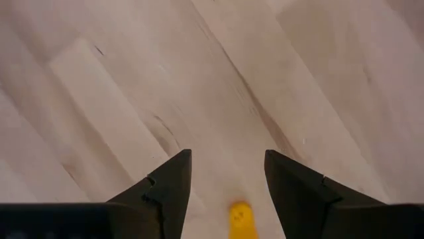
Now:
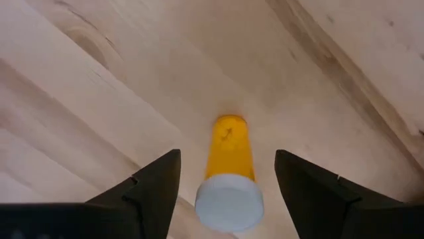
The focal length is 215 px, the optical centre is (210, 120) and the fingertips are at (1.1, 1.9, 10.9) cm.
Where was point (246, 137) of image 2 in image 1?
[252, 219]
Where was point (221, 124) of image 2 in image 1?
[235, 209]
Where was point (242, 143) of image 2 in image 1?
[252, 223]
